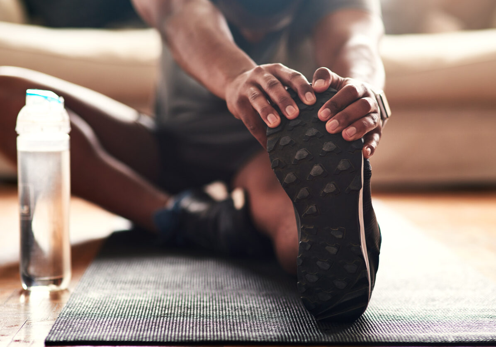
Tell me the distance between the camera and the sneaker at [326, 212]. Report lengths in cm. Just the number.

87.4

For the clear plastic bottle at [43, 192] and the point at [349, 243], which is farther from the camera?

clear plastic bottle at [43, 192]

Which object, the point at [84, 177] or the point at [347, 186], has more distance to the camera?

point at [84, 177]

